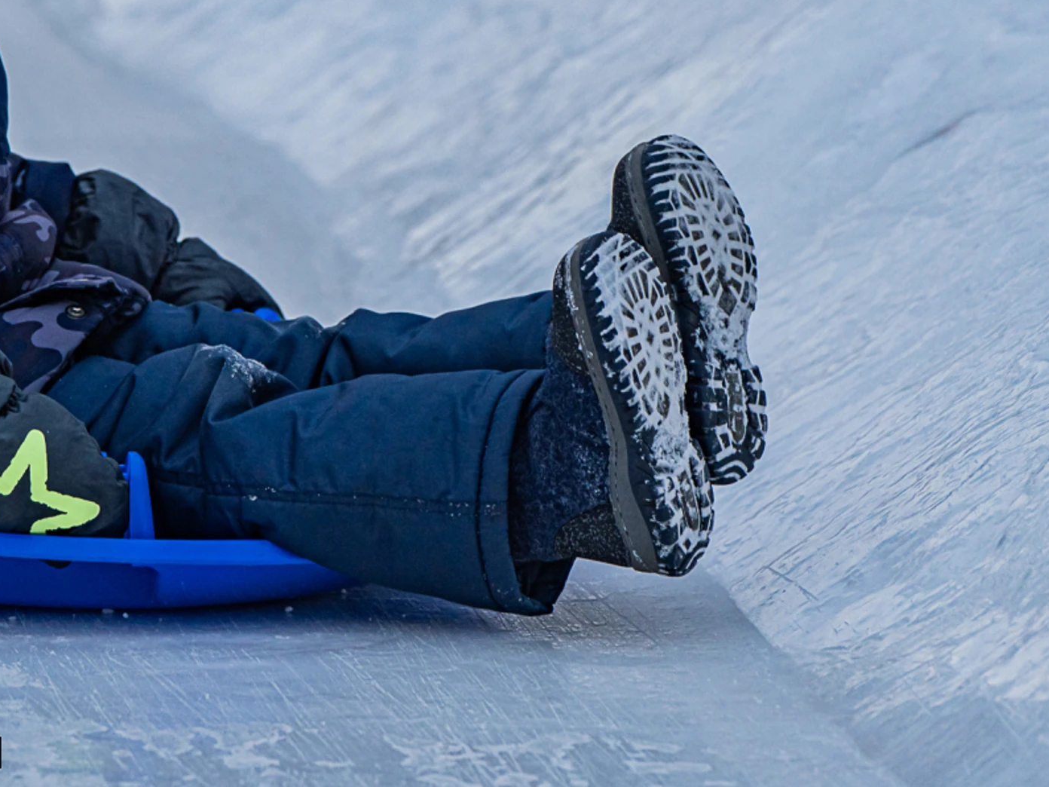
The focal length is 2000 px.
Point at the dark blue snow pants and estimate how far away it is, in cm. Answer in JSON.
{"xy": [331, 435], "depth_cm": 114.4}
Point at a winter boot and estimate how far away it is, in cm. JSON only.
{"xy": [701, 290], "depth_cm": 111.1}
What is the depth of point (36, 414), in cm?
110.2
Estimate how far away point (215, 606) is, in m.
1.192
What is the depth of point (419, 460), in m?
1.115
